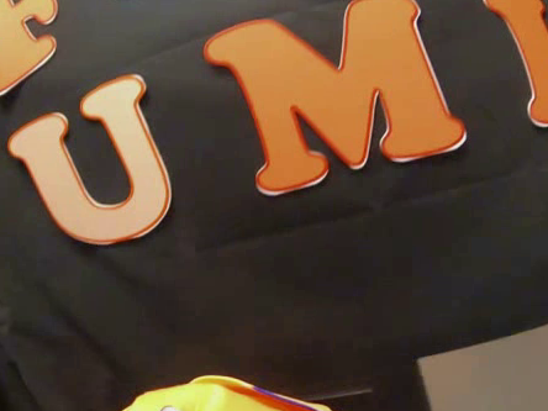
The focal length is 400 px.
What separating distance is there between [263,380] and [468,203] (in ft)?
1.91

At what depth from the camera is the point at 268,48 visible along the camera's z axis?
0.63m

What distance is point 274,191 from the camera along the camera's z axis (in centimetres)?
68.8

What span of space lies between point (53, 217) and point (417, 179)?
0.70m

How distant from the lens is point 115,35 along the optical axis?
2.047 ft

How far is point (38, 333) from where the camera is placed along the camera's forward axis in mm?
731

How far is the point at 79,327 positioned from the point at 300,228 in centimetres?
54.5

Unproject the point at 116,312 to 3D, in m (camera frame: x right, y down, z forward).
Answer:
(-0.323, 0.257, 0.756)

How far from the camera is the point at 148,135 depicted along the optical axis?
2.198 ft

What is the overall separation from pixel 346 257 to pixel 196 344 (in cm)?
36.5

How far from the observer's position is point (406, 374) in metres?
0.75

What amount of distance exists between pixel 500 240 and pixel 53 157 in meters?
0.89

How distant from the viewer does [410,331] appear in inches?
28.80

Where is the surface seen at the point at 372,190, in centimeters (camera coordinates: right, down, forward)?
(17.3, -3.2, 68.1)

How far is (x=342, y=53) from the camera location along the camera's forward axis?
624 millimetres

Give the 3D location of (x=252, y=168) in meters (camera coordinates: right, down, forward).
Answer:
(-0.035, -0.072, 0.679)

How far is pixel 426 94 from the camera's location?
634 millimetres

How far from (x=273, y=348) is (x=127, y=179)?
0.47 meters
